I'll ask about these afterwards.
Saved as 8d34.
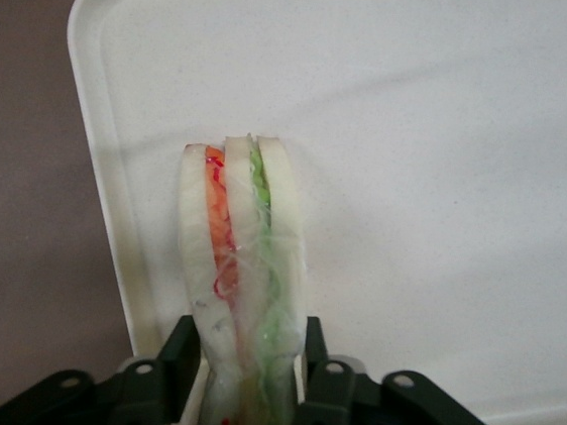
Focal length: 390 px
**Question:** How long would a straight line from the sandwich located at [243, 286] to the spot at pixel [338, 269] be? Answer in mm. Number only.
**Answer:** 79

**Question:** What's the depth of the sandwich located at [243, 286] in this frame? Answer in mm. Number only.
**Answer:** 139

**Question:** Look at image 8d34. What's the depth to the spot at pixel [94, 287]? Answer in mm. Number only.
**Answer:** 209

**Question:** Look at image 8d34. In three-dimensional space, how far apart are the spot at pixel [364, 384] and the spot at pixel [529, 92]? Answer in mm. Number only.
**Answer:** 171

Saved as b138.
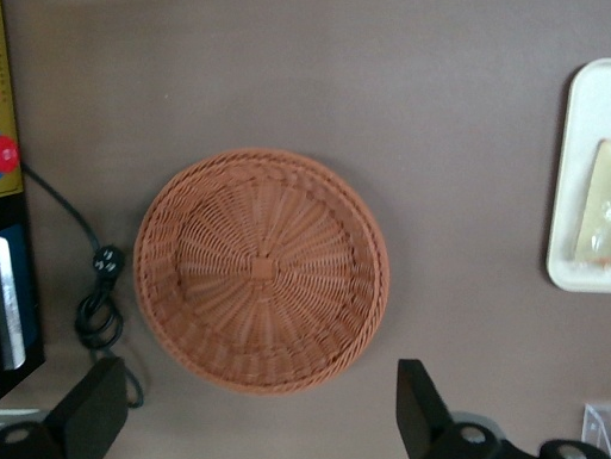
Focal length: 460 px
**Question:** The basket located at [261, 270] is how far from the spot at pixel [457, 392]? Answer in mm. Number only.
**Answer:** 302

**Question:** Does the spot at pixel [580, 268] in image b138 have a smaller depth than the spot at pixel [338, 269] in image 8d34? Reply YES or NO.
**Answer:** NO

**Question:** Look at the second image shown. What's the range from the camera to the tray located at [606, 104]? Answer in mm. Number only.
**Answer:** 515

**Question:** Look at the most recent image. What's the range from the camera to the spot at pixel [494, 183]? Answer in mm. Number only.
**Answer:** 543

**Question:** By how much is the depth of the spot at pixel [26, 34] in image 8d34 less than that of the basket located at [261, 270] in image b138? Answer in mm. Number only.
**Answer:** 369

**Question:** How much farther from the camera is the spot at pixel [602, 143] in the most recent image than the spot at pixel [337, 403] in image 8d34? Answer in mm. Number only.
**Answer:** 427

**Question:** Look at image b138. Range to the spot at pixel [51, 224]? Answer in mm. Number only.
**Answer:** 581

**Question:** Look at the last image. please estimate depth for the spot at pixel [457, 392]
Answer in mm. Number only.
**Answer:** 606

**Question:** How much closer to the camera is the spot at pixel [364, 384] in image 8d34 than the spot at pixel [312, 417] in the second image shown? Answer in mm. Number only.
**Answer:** 508

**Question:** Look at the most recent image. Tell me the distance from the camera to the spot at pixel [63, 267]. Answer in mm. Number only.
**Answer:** 593

